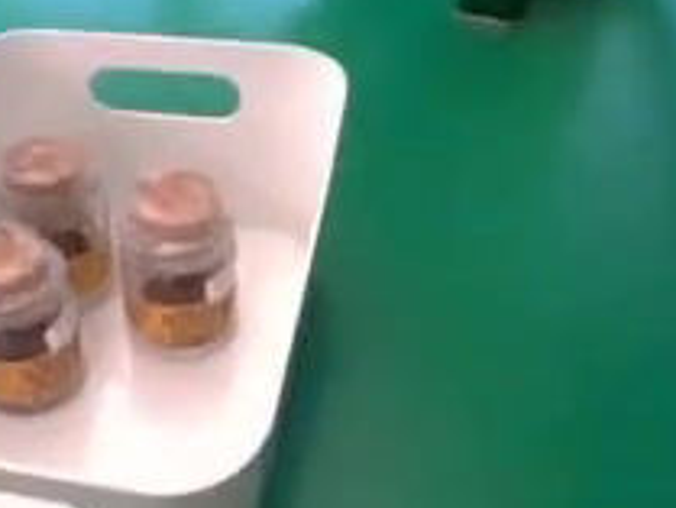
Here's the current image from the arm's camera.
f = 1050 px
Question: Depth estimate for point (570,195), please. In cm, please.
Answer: Close to 46.1 cm.

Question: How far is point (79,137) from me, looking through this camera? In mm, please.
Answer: That's 409 mm.

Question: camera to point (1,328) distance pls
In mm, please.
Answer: Approximately 324 mm.

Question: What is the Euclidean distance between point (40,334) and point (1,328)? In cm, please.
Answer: approx 1.4 cm

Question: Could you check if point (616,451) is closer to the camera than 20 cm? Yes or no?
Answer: No

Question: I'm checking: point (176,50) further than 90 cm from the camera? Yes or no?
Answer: No

